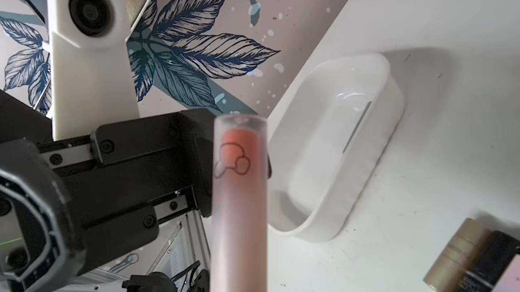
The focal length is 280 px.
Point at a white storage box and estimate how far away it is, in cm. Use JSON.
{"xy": [333, 131], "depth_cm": 43.0}
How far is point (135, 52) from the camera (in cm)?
57.2
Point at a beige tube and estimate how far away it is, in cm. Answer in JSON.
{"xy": [238, 273], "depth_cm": 8.4}
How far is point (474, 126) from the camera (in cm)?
27.6
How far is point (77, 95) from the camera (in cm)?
14.6
